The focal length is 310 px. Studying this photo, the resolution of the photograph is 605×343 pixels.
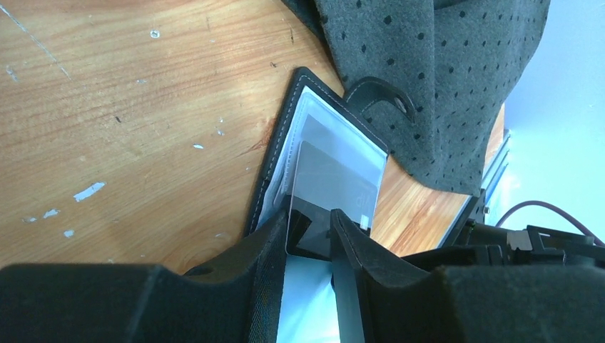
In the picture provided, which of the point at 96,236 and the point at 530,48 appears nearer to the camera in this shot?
the point at 96,236

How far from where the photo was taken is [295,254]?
0.153m

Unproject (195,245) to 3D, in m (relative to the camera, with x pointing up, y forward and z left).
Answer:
(-0.028, 0.122, 0.044)

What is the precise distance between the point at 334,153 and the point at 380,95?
0.054 m

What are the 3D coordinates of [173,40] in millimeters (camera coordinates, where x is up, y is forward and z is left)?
(46, 105, 46)

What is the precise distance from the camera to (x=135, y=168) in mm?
102

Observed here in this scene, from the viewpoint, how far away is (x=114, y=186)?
0.098m

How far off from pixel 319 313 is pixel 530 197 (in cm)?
64.5

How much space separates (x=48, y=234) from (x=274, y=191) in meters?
0.083

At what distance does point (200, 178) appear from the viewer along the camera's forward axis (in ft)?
0.393

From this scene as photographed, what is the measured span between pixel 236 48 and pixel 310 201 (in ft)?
0.262

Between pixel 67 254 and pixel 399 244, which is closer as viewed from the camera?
pixel 67 254

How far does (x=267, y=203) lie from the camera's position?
0.470 ft

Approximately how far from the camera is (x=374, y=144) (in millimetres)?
203

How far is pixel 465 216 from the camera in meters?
0.401

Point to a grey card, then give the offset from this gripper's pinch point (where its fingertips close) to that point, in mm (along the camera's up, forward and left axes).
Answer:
(335,178), offset (16, 25, -16)

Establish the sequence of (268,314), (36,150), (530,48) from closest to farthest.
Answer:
(36,150) < (268,314) < (530,48)

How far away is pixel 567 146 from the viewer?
0.553 metres
